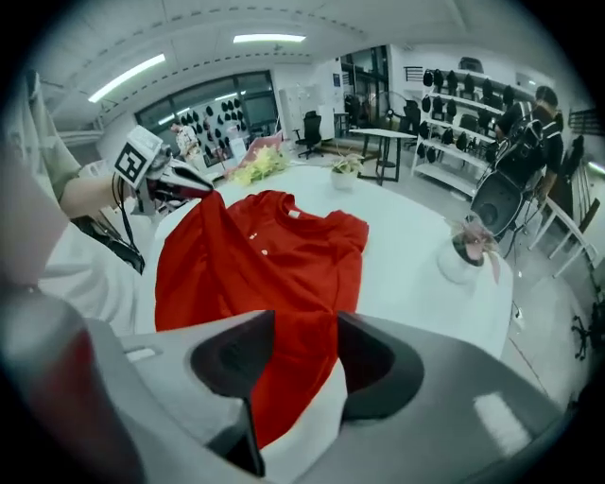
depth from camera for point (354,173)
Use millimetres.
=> I'd estimate 289 mm.
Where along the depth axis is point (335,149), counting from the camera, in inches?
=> About 129.3 in.
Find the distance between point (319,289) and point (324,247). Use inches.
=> About 2.3 in.
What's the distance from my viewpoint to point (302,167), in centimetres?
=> Roughly 47.3 cm.
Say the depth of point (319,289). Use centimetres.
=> Around 15.7 cm.
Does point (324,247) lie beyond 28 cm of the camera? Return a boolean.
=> false
